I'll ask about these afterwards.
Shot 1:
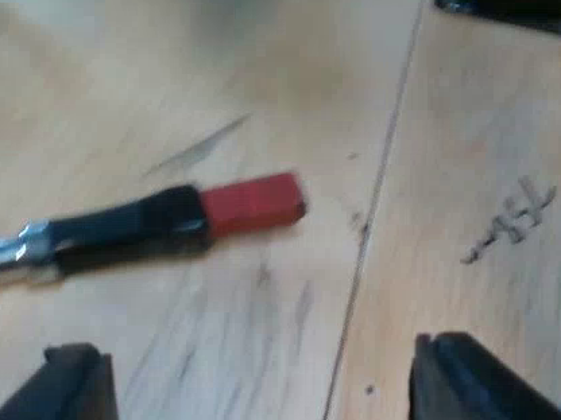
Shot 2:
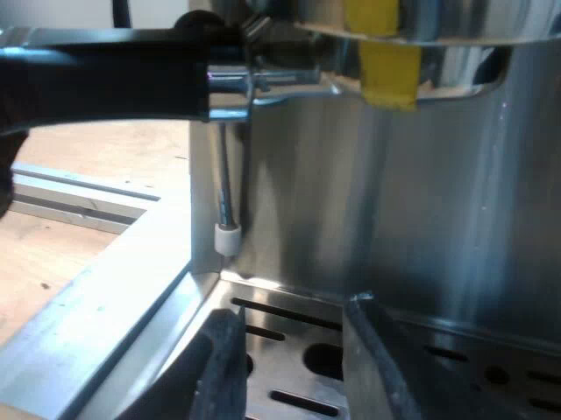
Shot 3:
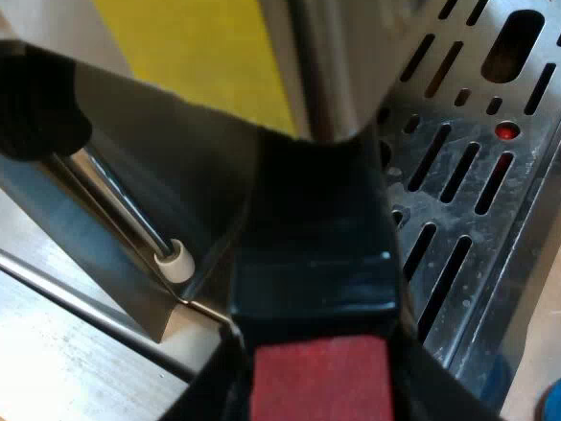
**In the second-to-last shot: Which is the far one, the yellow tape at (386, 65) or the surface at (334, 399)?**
Looks like the surface at (334, 399).

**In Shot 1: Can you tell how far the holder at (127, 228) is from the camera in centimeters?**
The depth is 36.7 cm.

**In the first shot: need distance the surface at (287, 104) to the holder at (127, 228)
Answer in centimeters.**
That's roughly 13.0 cm.

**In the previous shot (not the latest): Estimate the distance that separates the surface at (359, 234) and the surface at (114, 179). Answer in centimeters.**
Approximately 31.3 cm.

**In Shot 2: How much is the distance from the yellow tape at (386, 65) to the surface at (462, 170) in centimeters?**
It comes to 10.2 cm.

